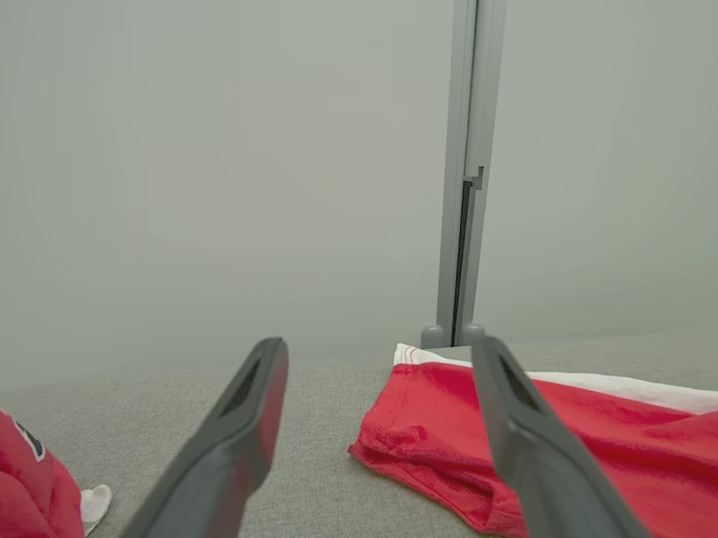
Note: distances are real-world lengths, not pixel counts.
- point (497,400) distance from point (714,184): 34 in
- camera-to-point (283,197) distance: 27 in
- closer one (point (497,400), point (429,59)): point (497,400)
- distance from point (435,258) to point (65,181): 21 in
